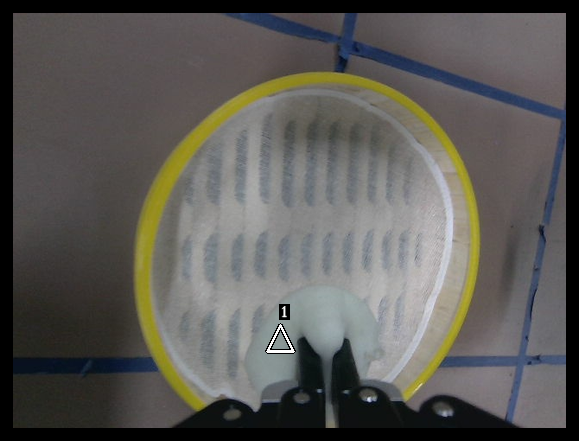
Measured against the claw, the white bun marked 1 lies left.
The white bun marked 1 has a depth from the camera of 0.180 meters.
